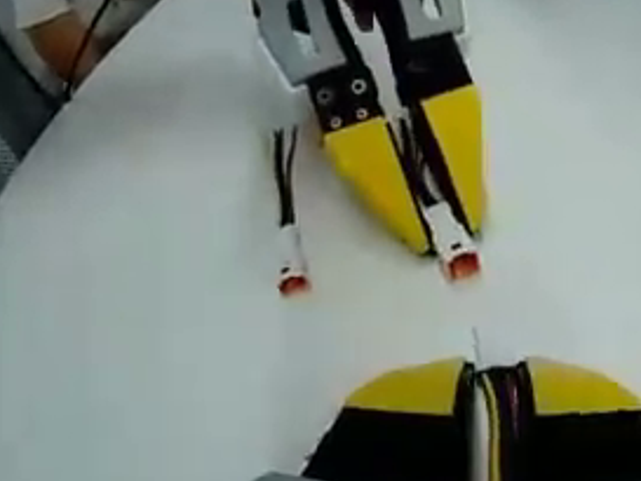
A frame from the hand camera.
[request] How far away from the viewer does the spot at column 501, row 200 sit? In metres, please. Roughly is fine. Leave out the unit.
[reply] 0.18
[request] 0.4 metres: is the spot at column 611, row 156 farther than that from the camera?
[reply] nope
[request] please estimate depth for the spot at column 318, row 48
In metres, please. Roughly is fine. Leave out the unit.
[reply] 0.17
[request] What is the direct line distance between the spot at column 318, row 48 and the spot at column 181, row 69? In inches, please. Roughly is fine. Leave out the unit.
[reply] 8
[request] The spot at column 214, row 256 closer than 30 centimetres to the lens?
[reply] yep
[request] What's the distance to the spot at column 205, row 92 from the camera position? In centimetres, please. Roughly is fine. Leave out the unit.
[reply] 30
